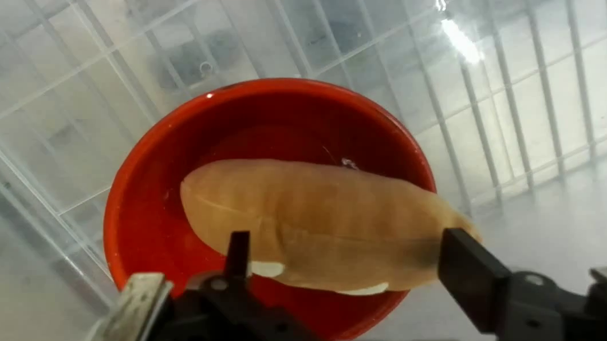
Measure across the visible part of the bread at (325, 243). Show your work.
Real span ≈ 5.3 cm
Edges: (319, 289), (336, 166)
Apparent span = √((336 - 319)² + (289 - 166)²) = 124 px
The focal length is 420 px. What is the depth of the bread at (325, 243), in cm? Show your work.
Distance from the camera = focal length · real span / apparent span = 420 · 5.3 / 124 = 18.0 cm
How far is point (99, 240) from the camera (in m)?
0.263
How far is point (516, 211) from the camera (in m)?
0.275
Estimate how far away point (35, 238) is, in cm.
25.1
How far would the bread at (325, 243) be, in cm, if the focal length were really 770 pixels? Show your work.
Distance from the camera = focal length · real span / apparent span = 770 · 5.3 / 124 = 32.9 cm
